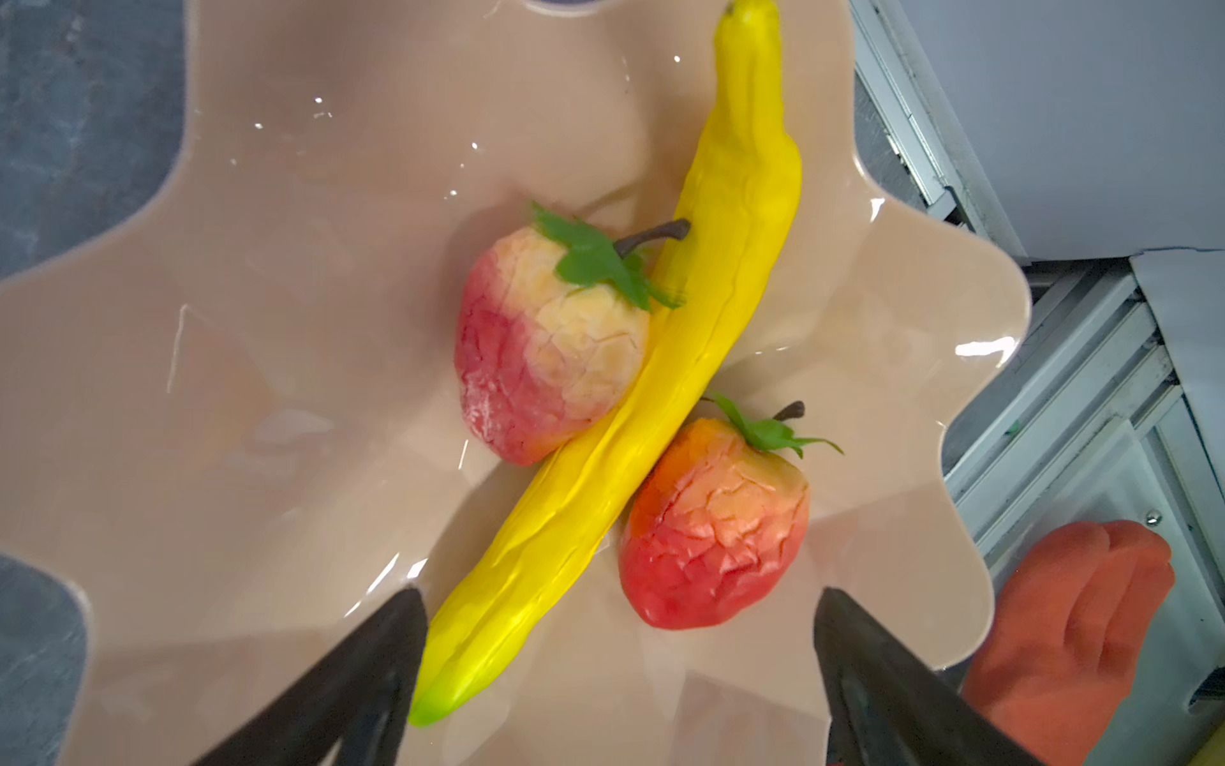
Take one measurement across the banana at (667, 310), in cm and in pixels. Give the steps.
True size ~ 16.9 cm
Endpoints: (489, 684), (781, 75)
Apparent size = sqrt((781 - 489)**2 + (684 - 75)**2) = 675 px
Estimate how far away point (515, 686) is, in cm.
15.5
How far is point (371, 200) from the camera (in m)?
0.105
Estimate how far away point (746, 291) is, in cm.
11.3
